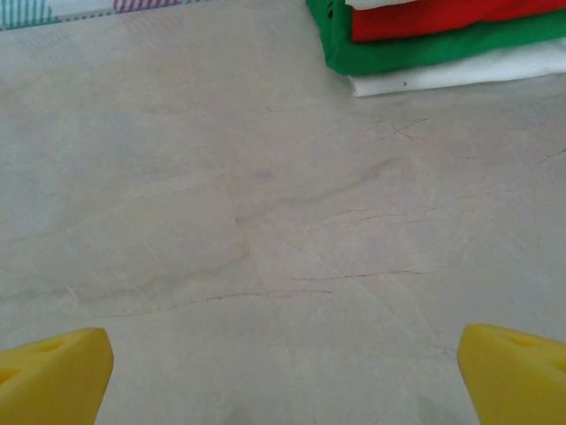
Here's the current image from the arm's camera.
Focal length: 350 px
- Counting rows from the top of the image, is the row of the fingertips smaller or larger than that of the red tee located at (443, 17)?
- Larger.
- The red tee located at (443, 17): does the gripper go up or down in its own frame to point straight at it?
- Up.
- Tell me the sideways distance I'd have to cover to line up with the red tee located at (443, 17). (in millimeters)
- 88 millimeters right.
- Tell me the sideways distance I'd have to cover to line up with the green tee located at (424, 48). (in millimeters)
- 83 millimeters right.
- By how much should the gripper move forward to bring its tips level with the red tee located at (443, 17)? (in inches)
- 5.9 inches.
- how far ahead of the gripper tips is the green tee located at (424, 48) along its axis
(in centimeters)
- 15.6 centimeters.
